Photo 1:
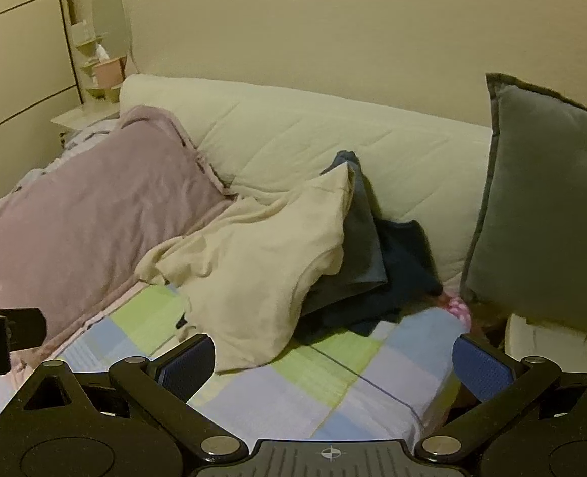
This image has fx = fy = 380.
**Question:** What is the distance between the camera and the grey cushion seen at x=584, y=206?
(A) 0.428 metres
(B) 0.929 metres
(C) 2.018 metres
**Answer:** (A)

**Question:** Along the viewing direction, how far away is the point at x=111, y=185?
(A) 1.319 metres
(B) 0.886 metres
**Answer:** (B)

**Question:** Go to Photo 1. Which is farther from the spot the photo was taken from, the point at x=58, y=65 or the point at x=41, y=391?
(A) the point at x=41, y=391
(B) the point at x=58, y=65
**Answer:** (B)

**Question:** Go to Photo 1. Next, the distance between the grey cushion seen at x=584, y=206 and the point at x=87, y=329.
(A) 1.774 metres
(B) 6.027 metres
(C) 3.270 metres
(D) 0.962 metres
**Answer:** (D)

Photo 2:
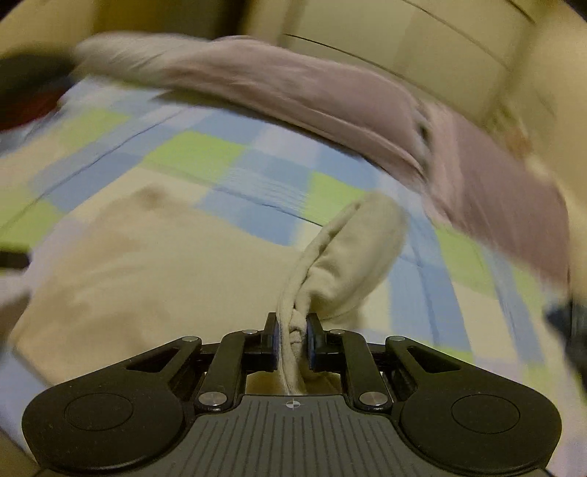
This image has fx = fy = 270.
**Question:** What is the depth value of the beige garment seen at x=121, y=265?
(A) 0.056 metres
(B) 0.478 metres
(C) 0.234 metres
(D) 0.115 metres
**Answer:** (C)

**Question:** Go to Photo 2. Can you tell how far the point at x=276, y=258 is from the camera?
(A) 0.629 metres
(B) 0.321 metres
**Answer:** (B)

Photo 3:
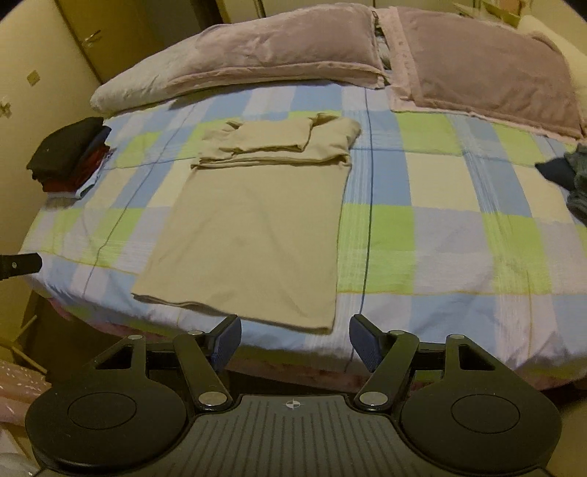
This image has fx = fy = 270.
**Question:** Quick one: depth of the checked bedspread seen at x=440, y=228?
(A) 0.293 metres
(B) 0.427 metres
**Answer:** (B)

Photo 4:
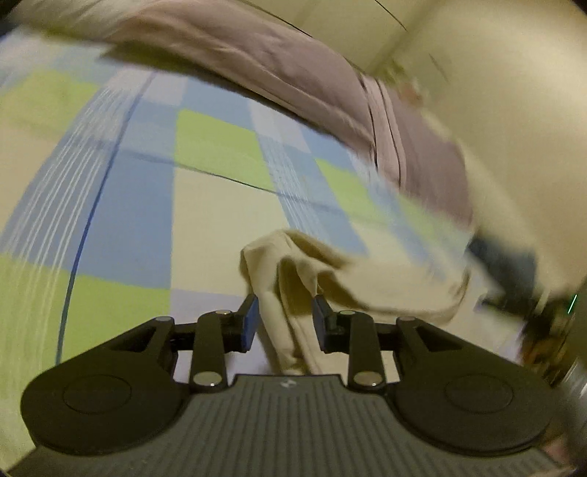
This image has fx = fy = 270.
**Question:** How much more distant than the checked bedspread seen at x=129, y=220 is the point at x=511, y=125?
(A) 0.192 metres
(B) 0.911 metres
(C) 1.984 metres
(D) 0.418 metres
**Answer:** (B)

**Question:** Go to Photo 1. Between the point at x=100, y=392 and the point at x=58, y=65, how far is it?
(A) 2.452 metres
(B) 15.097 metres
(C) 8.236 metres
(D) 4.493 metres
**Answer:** (A)

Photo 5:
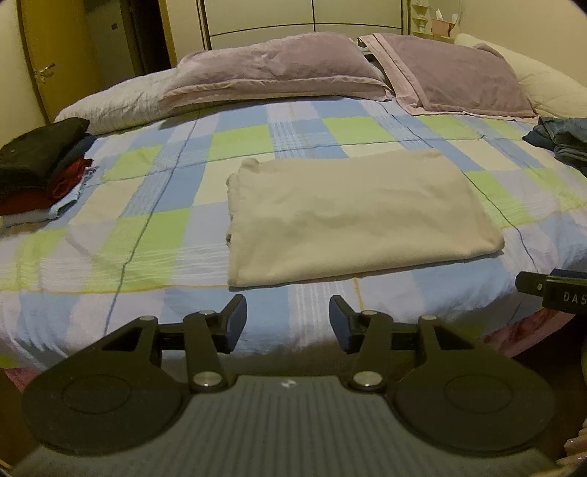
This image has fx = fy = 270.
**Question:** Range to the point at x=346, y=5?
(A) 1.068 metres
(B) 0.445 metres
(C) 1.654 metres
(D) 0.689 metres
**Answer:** (C)

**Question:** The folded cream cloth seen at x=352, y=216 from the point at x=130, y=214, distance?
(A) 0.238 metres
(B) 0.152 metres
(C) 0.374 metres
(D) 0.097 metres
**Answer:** (C)

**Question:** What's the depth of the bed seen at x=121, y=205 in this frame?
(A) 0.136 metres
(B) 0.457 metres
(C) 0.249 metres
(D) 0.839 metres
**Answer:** (B)

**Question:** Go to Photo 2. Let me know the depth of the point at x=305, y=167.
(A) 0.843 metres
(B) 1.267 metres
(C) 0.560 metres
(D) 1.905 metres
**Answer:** (C)

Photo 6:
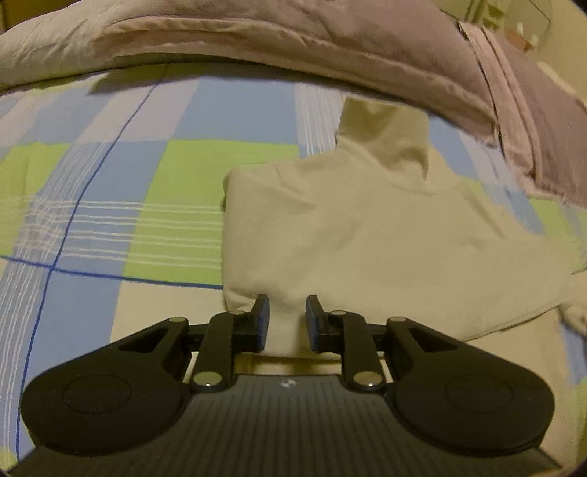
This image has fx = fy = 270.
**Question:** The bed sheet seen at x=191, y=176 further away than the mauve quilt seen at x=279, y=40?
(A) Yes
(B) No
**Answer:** (B)

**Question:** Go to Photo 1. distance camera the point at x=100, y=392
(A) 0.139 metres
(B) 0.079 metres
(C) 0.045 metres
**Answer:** (B)

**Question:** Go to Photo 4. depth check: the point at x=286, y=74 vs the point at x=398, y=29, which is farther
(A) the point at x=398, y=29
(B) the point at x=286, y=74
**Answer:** (A)

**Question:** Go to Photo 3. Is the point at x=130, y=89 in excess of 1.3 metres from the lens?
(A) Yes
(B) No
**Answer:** (B)

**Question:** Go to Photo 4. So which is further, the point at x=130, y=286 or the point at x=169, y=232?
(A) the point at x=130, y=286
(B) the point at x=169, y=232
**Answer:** (B)

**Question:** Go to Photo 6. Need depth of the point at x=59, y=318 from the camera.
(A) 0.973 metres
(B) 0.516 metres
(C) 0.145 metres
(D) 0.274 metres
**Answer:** (C)

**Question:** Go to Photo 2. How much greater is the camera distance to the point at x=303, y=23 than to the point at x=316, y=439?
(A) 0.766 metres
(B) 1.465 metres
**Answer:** (B)

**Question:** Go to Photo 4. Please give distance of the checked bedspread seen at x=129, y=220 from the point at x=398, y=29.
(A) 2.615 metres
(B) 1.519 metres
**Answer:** (A)

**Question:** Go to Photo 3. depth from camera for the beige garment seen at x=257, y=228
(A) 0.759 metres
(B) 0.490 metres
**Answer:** (B)

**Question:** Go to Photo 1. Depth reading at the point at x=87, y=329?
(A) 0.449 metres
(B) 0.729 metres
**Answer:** (B)

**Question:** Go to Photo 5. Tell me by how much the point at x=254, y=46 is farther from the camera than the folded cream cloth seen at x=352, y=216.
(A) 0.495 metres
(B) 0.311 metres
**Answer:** (A)

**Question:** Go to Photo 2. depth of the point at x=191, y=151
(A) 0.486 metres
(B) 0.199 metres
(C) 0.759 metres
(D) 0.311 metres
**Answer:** (A)

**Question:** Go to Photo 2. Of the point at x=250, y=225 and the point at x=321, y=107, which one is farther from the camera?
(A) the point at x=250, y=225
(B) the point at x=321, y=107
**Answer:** (B)

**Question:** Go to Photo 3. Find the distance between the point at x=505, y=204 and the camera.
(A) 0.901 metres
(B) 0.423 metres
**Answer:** (B)

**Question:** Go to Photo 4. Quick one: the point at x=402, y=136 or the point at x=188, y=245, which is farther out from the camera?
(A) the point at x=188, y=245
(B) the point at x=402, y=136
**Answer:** (B)

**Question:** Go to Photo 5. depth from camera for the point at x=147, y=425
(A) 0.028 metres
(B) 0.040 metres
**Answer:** (B)

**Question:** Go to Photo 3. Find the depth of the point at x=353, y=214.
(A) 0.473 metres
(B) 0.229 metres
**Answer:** (A)

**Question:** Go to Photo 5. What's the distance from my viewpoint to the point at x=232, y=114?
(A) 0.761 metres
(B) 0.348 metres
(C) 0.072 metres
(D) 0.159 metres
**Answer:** (A)

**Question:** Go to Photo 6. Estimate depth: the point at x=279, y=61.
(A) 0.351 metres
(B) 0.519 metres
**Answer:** (A)

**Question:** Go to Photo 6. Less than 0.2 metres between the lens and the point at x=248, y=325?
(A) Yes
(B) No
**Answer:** (A)

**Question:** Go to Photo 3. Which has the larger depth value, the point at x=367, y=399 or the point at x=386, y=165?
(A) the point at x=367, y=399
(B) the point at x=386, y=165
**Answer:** (B)

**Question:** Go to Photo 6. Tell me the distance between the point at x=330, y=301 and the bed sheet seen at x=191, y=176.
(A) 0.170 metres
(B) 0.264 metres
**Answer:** (A)

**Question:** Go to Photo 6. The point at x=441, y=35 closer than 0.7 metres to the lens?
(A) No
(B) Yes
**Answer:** (B)

